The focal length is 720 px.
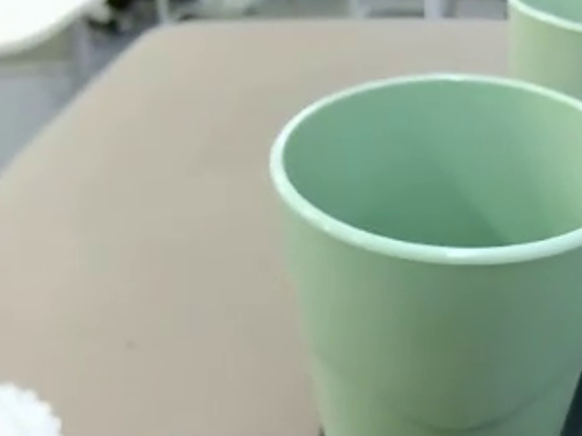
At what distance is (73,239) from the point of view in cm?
44.0

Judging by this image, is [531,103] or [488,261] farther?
[531,103]

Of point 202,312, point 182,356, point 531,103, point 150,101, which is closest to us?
point 531,103

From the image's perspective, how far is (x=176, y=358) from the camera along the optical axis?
346 mm

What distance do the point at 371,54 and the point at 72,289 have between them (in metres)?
0.384

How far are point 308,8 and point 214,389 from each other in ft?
11.456

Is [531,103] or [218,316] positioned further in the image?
[218,316]

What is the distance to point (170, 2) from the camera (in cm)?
382.5

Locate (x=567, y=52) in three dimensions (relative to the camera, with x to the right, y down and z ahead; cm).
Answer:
(9.7, -5.9, 23.9)

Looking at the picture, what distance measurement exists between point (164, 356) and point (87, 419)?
52 millimetres

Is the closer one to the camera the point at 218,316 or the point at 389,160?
the point at 389,160

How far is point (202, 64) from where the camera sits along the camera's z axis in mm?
677

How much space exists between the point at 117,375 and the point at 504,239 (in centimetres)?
20.4

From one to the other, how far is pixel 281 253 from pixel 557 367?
0.852 ft

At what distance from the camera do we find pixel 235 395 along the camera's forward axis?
323mm

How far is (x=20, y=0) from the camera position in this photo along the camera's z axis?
1040 mm

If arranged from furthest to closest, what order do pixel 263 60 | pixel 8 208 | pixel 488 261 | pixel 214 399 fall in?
pixel 263 60 > pixel 8 208 > pixel 214 399 > pixel 488 261

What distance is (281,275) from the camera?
1.293ft

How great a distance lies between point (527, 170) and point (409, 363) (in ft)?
0.259

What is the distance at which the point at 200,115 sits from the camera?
580 mm

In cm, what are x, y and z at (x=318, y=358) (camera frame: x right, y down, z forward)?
(0.7, 3.5, 18.0)

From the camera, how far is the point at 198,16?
3753 mm

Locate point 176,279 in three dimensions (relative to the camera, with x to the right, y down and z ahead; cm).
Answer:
(-6.4, 3.4, 40.0)
